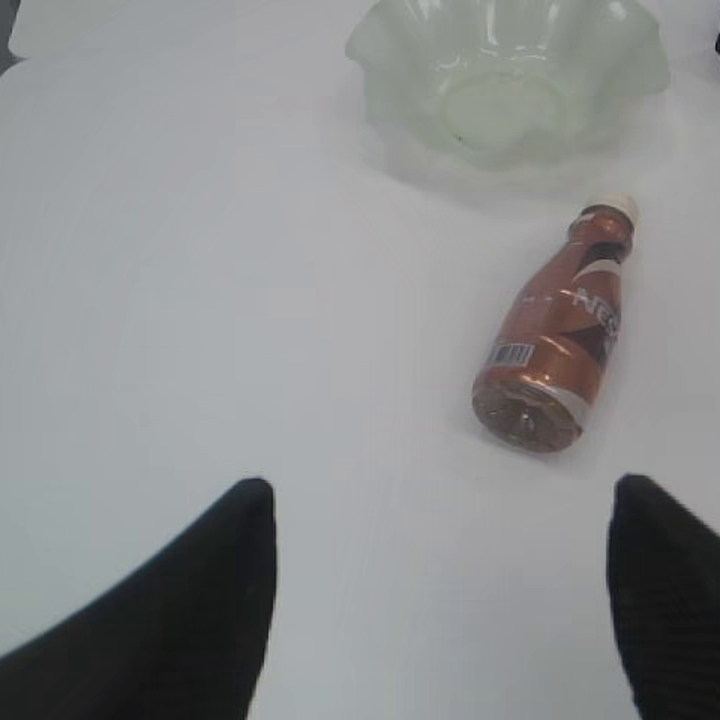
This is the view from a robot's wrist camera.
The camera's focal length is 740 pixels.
Question: From this photo, how wide is the bottle seen at (539, 378)? Say it as you would aloud.
Answer: Five centimetres

Question: Say the depth of the bottle seen at (539, 378). Say it as you would aloud.
Answer: Thirty-four centimetres

